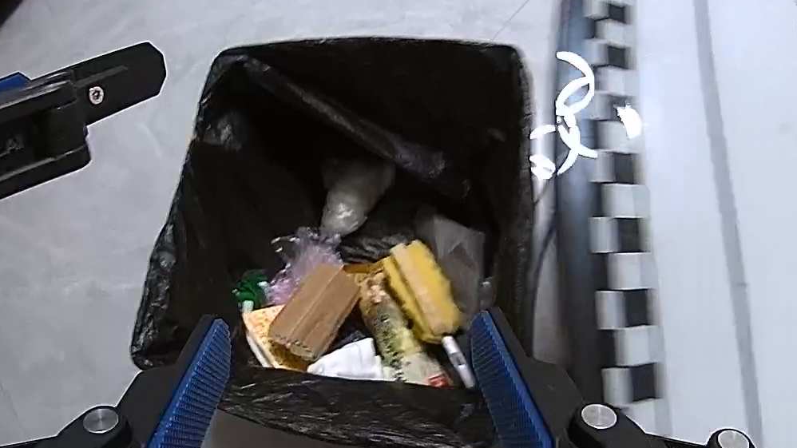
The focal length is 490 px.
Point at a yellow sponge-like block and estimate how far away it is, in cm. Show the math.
Pixel: (415, 275)
Opposite edges: (400, 303), (445, 277)
Size in pixels = √((445 - 400)² + (303 - 277)²) = 52 px
Actual size ≈ 5.4 cm
Depth = focal length · actual size / size in pixels = 490 · 5.4 / 52 = 50.9 cm
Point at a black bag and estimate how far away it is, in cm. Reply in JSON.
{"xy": [446, 109], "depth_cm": 48.8}
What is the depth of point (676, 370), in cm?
12.7
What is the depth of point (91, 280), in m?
0.733
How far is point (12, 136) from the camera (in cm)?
9.7
